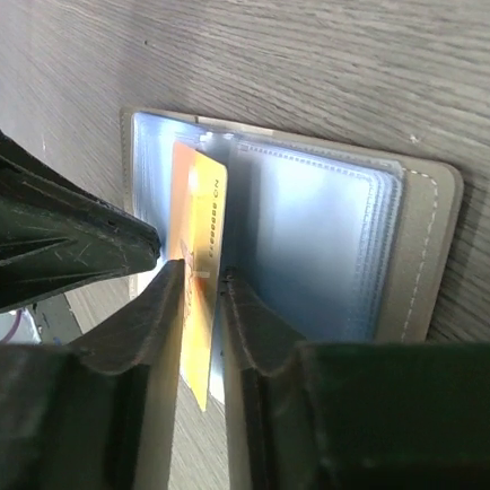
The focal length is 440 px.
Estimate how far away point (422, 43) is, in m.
0.097
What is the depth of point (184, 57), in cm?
18.2
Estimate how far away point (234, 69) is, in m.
0.155
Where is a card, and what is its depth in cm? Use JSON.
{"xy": [198, 176], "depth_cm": 14.6}
